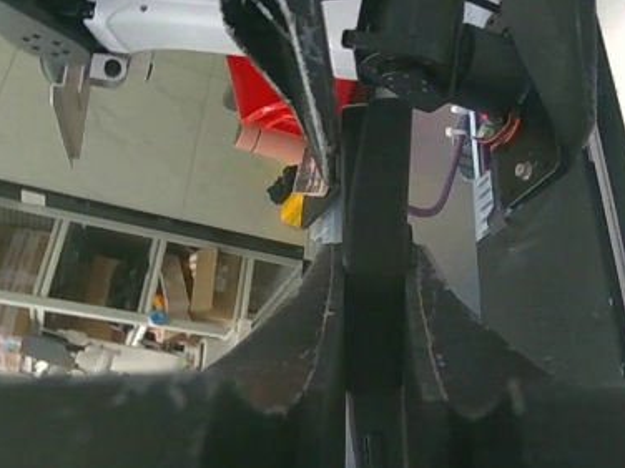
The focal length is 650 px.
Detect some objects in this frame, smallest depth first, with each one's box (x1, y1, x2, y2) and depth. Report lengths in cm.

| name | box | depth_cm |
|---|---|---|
| cardboard box | [50, 315, 123, 342] | 250.4 |
| cardboard box | [83, 256, 120, 305] | 257.7 |
| cardboard box | [161, 254, 191, 320] | 264.8 |
| cardboard box | [189, 247, 219, 320] | 270.1 |
| cardboard box | [208, 252, 243, 324] | 273.8 |

